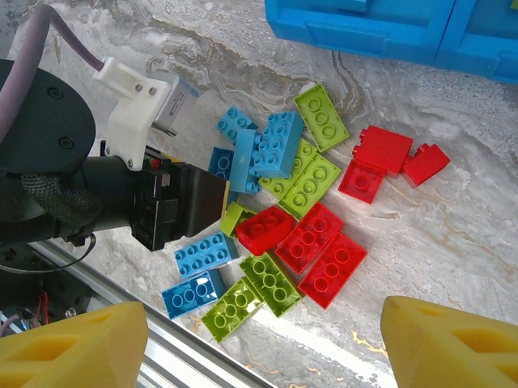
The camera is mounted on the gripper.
Looking at this image, which object is closer to the gripper's fingertips: the lime green brick at pixel (326, 127) or the small red lego at pixel (319, 225)?
=> the small red lego
Someone wants to drag the lime green brick at pixel (326, 127) to the light blue brick at pixel (202, 290). Do they drag it right or left in the picture?
=> left
To be placed on the light blue brick at pixel (202, 290), does the lime green brick at pixel (326, 127) have to go down or up in the frame?
=> down
